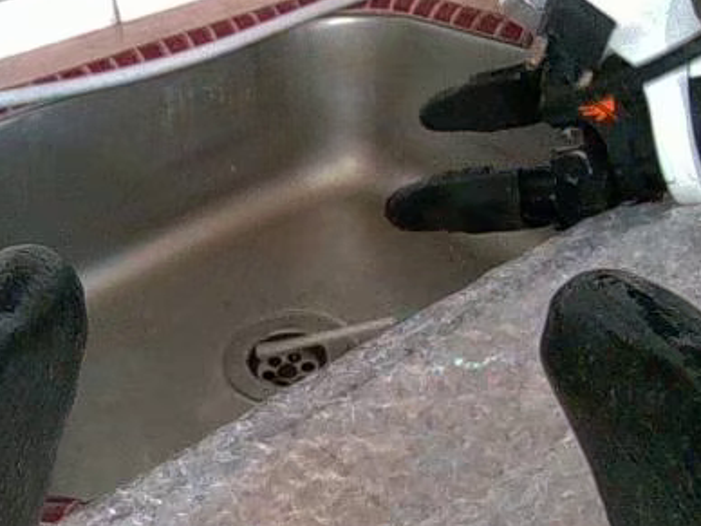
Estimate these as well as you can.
<question>Can you tell how much farther the camera is from the point at (192, 22) than from the point at (573, 85)? Roughly is fine.</question>
<answer>Approx. 299 millimetres.</answer>
<question>In this image, which is closer: the point at (288, 234) or the point at (644, 313)?</question>
<answer>The point at (644, 313).</answer>
<question>In three-dimensional space, how far apart are the point at (223, 507) and the point at (573, 85)? Roughly is fine.</question>
<answer>Approx. 162 millimetres.</answer>
<question>How far away from the viewer does the point at (223, 507) sit? Roughly is fine.</question>
<answer>Approx. 169 millimetres.</answer>
